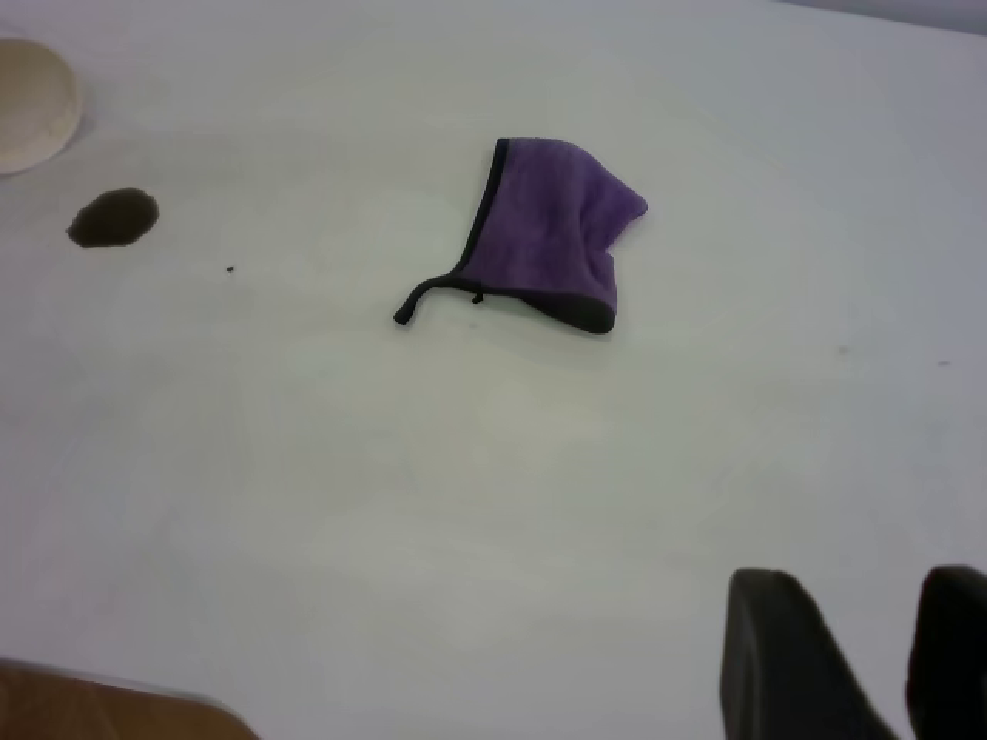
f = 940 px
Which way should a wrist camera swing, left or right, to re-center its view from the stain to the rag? right
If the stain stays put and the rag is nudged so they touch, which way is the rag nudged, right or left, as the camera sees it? left
